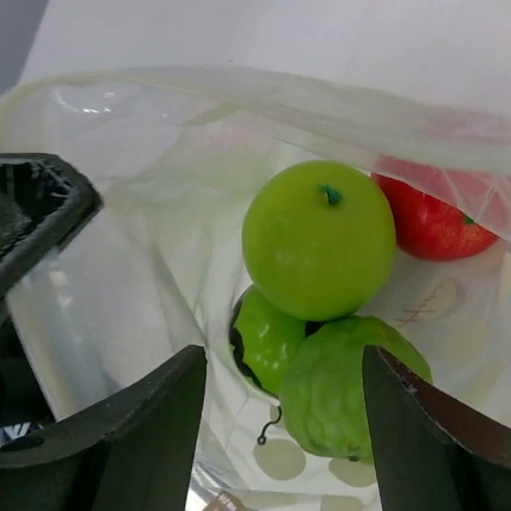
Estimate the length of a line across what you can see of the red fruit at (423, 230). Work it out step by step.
Physical size ~ 3.8 cm
Edges: (411, 255), (439, 199)
Apparent size = sqrt((439 - 411)**2 + (255 - 199)**2) = 63 px
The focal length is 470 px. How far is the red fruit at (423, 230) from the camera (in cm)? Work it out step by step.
Distance from the camera = focal length * physical size / apparent size = 470 * 3.8 / 63 = 28.3 cm
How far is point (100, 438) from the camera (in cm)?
7.6
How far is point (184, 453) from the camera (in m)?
0.118
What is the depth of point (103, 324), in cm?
44.1
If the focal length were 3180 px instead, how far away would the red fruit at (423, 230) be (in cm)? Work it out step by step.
Distance from the camera = focal length * physical size / apparent size = 3180 * 3.8 / 63 = 191.8 cm
